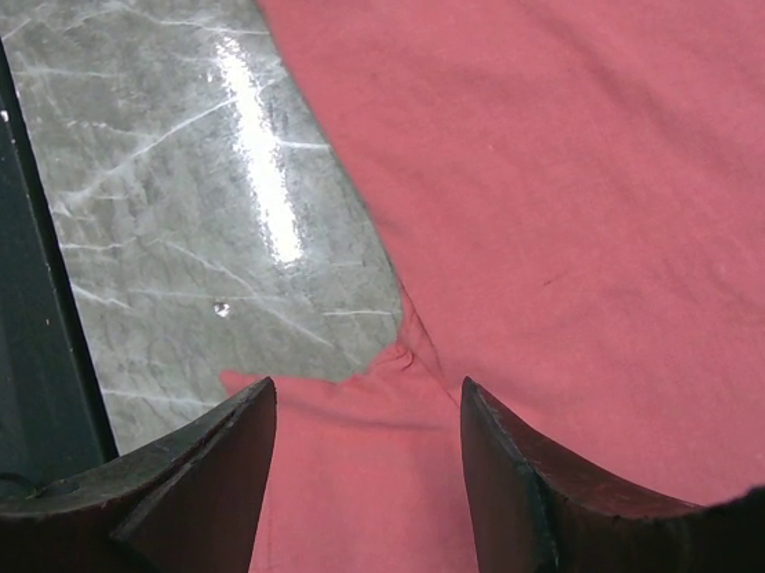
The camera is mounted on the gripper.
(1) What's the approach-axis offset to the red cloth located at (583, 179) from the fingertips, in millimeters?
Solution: About 117 mm.
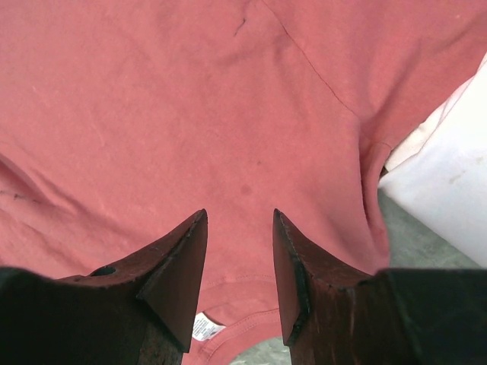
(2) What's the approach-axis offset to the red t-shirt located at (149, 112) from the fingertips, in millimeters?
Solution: About 110 mm.
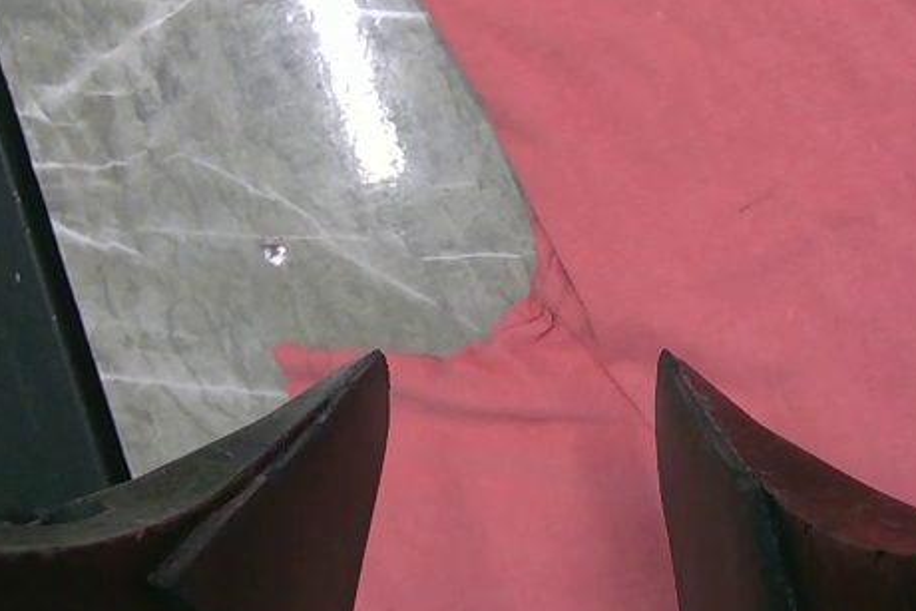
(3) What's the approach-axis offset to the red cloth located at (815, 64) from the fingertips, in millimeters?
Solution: About 119 mm.
